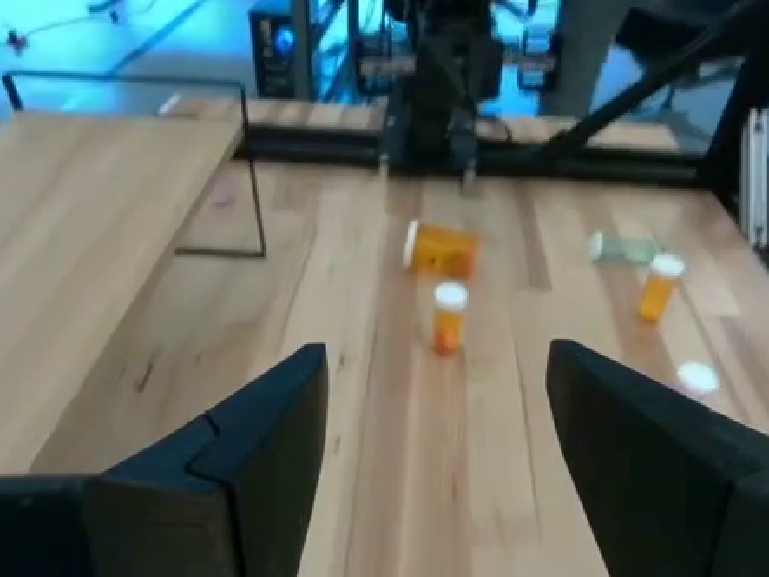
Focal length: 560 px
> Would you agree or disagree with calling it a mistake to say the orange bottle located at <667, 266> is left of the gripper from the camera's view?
agree
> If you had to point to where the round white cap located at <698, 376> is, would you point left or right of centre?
right
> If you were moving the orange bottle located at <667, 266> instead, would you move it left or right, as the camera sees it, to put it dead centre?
left
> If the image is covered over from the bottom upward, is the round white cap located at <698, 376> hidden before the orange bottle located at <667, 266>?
yes
